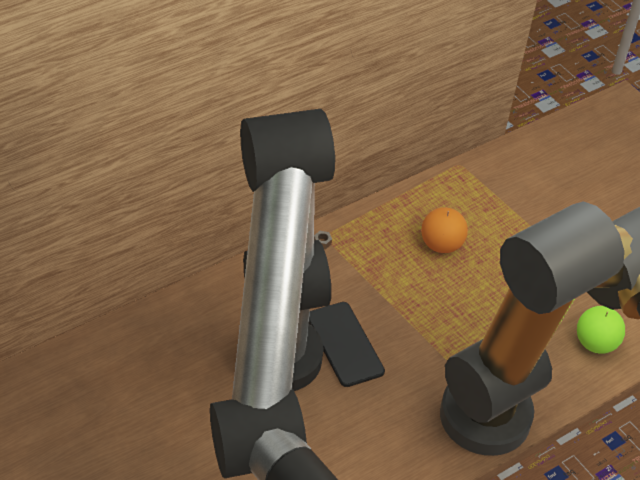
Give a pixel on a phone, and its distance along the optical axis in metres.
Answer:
[346, 344], 1.931 metres

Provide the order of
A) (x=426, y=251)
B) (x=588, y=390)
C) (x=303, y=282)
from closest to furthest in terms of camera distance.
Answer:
(x=303, y=282) → (x=588, y=390) → (x=426, y=251)

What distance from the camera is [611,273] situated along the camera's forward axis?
5.076 feet

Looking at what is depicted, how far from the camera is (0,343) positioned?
90.04 inches

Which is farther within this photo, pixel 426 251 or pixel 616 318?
pixel 426 251

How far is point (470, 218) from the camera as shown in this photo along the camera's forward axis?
2132 mm

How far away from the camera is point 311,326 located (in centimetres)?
191.7

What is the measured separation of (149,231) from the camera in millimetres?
2320

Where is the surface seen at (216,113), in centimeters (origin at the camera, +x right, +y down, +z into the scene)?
(-17.6, -21.5, 221.1)

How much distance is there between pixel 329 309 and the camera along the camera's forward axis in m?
1.974

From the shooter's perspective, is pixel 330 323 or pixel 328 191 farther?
pixel 328 191

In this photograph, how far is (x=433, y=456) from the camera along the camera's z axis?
71.70 inches

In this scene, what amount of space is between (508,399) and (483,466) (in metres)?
0.128

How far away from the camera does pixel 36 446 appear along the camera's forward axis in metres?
1.788

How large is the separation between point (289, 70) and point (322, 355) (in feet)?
1.927

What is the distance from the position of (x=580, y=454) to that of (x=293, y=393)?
1.341 metres

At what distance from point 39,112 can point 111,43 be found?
0.497 ft

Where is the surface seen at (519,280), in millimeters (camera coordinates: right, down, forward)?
(238, 48, 1551)
